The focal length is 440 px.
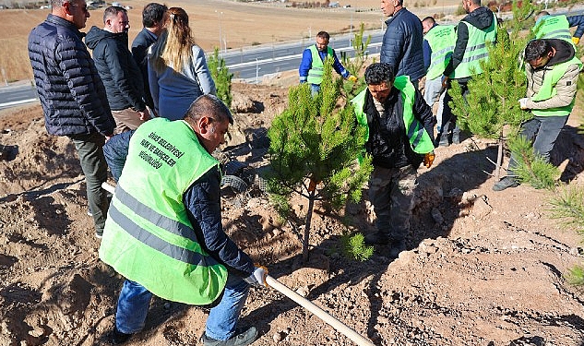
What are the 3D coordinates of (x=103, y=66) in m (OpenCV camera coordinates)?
(-1.58, -0.89, 3.70)

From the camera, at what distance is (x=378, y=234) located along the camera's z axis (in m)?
4.28

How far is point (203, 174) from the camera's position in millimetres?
2164

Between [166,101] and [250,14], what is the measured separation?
42621 mm

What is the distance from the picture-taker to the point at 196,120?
7.39ft

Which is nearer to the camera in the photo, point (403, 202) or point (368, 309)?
point (368, 309)

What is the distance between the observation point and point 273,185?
10.8 feet

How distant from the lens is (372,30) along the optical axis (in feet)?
99.4

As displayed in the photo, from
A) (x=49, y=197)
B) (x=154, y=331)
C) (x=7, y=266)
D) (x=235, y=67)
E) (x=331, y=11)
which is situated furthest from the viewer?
(x=331, y=11)

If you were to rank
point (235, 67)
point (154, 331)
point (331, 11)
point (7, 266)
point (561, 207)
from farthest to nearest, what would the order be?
1. point (331, 11)
2. point (235, 67)
3. point (7, 266)
4. point (154, 331)
5. point (561, 207)

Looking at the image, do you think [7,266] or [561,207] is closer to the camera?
[561,207]

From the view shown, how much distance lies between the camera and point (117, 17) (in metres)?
3.62

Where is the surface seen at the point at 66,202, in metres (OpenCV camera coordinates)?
(-2.29, 0.30, 4.50)

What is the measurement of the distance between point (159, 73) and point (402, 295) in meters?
2.59

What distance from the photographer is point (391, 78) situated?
10.7 feet

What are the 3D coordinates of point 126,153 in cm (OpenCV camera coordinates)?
(-105, -12, 280)

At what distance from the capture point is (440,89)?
6030mm

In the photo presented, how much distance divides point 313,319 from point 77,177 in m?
4.61

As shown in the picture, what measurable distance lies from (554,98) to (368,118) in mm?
1920

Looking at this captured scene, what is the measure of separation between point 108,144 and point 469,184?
4.12 metres

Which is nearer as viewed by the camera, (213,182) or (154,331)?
(213,182)

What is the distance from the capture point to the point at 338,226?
4461mm

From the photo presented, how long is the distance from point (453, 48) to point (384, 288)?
144 inches
